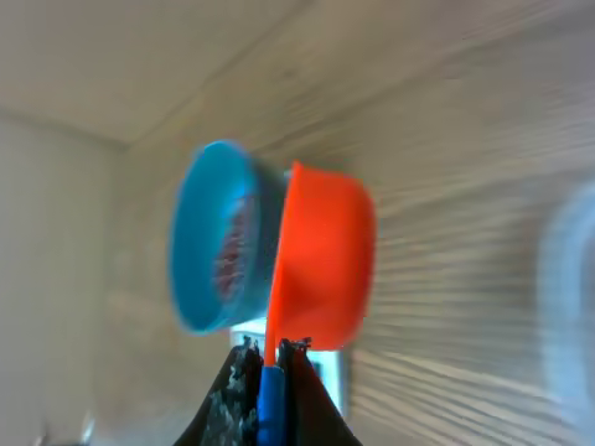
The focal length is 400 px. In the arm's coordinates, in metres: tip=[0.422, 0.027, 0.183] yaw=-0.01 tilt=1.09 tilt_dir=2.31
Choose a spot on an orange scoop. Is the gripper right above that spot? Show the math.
Orange scoop: pixel (326, 242)
Going straight down, the gripper lands at: (574, 350)
Error right in the picture: about -0.001 m
Error up in the picture: about 0.033 m
Picture right, in the arm's axes = (cos(yaw), sin(yaw)) = (cos(-0.01), sin(-0.01)) = (1.000, -0.010)
Picture up, in the arm's axes = (-sin(yaw), cos(yaw)) = (0.010, 1.000)
Move = error right * picture right + error up * picture up = -0.001 * (1.000, -0.010) + 0.033 * (0.010, 1.000) = (-0.001, 0.033) m
Goal = tip + move = (0.422, 0.027) + (-0.001, 0.033) = (0.421, 0.060) m
Distance to move = sqrt((-0.001)^2 + 0.033^2) = 0.033 m
Lined up (within 0.02 m)? 0.033 >= 0.02, so no
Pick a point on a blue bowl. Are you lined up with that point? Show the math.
Blue bowl: pixel (227, 177)
Going straight down, the gripper lands at: (574, 350)
Error right in the picture: about -0.255 m
Error up in the picture: about 0.159 m
Picture right, in the arm's axes = (cos(yaw), sin(yaw)) = (cos(-0.01), sin(-0.01)) = (1.000, -0.010)
Picture up, in the arm's axes = (-sin(yaw), cos(yaw)) = (0.010, 1.000)
Move = error right * picture right + error up * picture up = -0.255 * (1.000, -0.010) + 0.159 * (0.010, 1.000) = (-0.253, 0.162) m
Goal = tip + move = (0.422, 0.027) + (-0.253, 0.162) = (0.169, 0.189) m
Distance to move = sqrt((-0.253)^2 + 0.162^2) = 0.300 m
Lined up (within 0.02 m)? 0.300 >= 0.02, so no
